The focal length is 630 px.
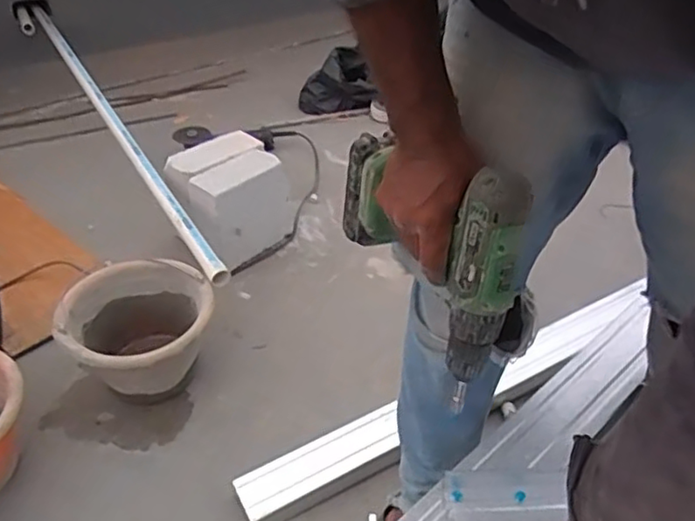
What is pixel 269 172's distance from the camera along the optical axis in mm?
1337

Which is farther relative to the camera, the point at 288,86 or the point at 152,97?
the point at 288,86

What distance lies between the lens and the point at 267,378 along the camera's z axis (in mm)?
1132

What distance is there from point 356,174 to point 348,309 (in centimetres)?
66.6

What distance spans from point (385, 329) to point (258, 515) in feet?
1.495

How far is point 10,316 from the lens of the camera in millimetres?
1220

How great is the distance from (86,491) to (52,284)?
0.513 m

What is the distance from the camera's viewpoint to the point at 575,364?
0.752 m

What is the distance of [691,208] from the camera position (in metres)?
0.565

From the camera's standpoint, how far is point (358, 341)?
121.3 centimetres

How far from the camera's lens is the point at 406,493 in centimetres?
85.7

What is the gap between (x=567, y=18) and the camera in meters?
0.297

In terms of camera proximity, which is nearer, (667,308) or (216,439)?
(667,308)

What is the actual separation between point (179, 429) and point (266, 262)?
1.421ft

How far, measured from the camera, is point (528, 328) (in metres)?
0.707

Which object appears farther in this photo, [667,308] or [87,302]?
[87,302]

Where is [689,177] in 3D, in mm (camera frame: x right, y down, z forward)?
(293, -72, 543)

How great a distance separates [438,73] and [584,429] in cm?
41.4

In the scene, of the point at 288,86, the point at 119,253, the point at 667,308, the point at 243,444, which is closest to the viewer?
the point at 667,308

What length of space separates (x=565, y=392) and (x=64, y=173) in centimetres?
136.8

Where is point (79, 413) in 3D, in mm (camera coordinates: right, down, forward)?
(-459, 262, 1084)

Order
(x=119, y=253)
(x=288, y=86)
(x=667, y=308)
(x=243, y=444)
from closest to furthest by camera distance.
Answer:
(x=667, y=308)
(x=243, y=444)
(x=119, y=253)
(x=288, y=86)

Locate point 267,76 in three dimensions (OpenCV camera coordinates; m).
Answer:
(-0.271, -0.621, 2.139)
